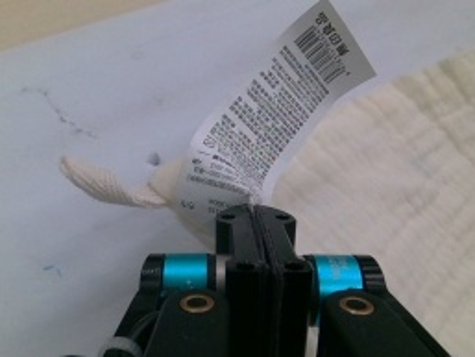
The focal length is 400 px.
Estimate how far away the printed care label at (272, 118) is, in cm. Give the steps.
Actual size ≈ 8.1 cm
Endpoints: (187, 215), (349, 33)
Apparent size = √((349 - 187)² + (215 - 33)²) = 244 px
Distance = focal length × actual size / apparent size = 400 × 8.1 / 244 = 13.3 cm
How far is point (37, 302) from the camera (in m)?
0.129
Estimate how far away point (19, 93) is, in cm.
17.4
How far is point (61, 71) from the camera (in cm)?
18.2
